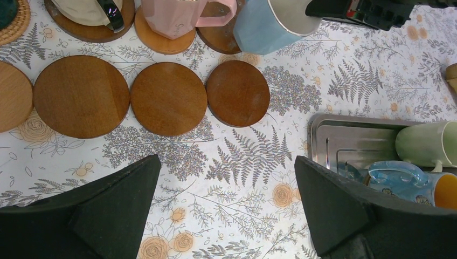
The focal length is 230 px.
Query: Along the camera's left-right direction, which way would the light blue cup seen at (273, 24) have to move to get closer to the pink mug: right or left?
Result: left
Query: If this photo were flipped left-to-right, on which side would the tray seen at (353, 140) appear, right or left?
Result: left
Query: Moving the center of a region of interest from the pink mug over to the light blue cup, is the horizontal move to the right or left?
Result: right
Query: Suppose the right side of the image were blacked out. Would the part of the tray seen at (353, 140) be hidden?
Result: yes
